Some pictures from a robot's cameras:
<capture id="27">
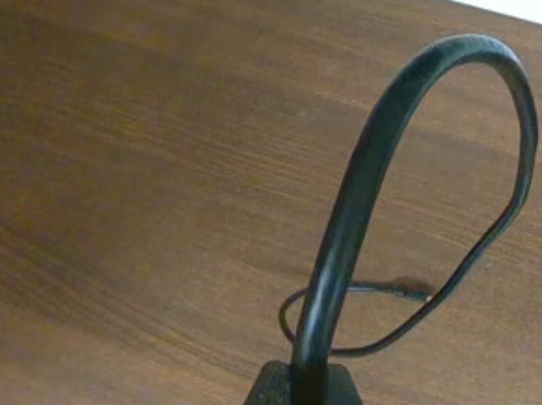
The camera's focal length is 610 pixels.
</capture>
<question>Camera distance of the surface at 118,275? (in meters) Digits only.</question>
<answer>0.557</answer>
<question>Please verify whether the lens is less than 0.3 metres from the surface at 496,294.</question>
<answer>nope</answer>
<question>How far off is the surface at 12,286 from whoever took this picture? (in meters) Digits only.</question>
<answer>0.564</answer>
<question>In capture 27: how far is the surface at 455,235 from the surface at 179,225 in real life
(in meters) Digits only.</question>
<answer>0.251</answer>
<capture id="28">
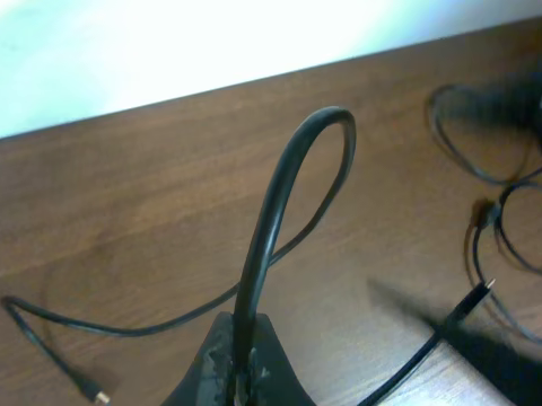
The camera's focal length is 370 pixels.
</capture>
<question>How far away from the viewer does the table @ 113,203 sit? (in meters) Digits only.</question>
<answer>0.394</answer>
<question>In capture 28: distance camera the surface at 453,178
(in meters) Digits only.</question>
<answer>0.530</answer>
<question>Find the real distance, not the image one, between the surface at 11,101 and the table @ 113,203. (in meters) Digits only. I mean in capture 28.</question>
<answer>0.138</answer>
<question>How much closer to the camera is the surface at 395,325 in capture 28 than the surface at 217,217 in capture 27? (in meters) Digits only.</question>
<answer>0.128</answer>
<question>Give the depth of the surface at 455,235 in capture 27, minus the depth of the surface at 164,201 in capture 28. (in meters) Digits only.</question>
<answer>0.126</answer>
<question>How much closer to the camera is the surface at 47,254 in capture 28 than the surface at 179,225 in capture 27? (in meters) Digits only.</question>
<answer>0.205</answer>
